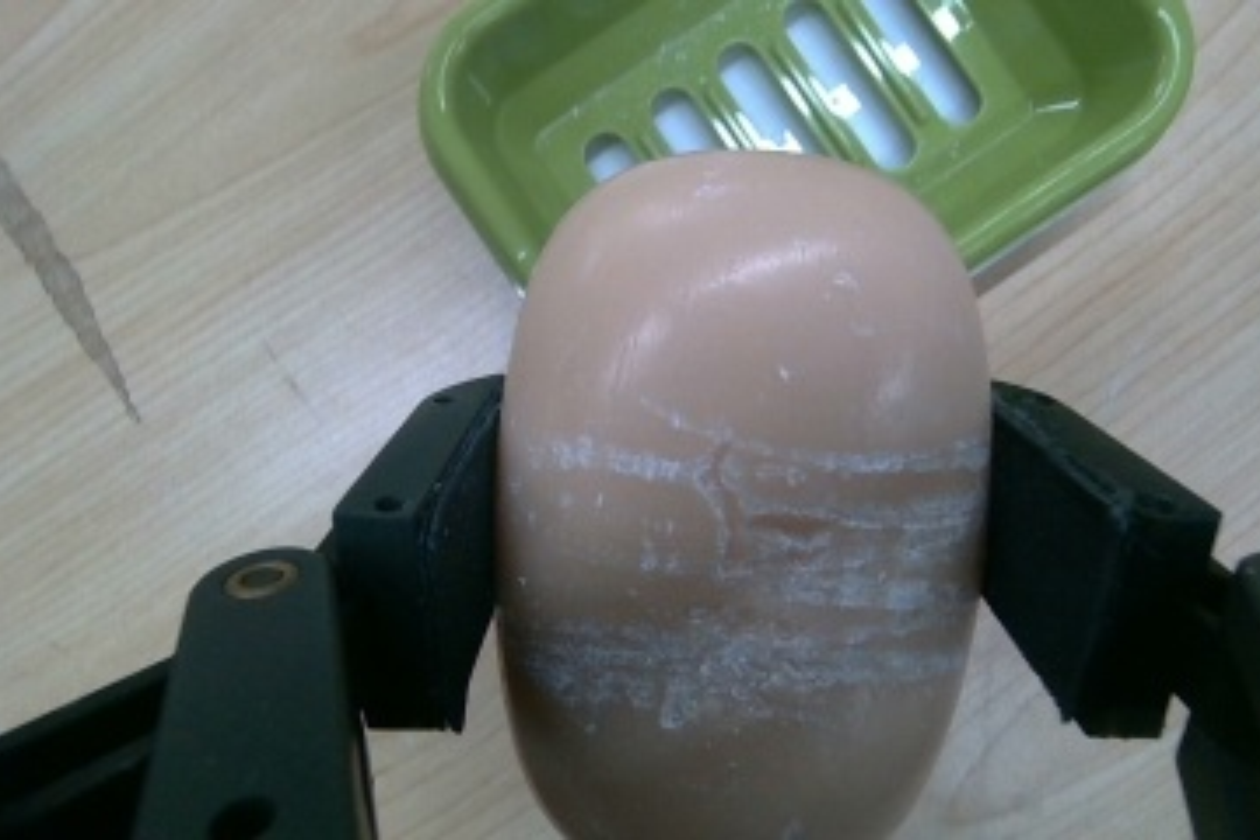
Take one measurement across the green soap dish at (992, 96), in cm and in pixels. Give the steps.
Real size ≈ 13.5 cm
Edge pixels: (425, 141), (1153, 141)
Size in pixels = 1153 - 425 = 728 px
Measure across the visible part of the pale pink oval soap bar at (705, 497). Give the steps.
Real size ≈ 4.9 cm
Edge pixels: (502, 497), (985, 497)
Size in pixels = 985 - 502 = 483 px
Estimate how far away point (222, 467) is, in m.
0.176
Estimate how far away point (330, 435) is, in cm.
17.5
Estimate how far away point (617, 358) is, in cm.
6.9
